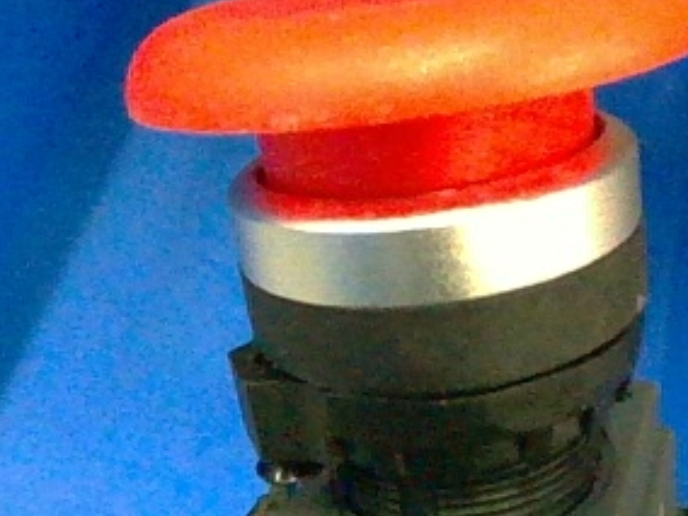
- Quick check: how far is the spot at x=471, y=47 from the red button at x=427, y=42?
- 0.3 cm.
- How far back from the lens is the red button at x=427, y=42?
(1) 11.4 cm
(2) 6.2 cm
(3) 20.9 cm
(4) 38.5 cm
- 2
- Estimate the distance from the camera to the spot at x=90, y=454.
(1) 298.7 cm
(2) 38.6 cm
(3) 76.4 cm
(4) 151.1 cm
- 2
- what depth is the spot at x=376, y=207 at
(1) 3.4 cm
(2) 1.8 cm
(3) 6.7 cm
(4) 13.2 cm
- 3
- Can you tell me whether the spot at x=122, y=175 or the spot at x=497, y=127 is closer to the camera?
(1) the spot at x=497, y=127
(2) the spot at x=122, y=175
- 1
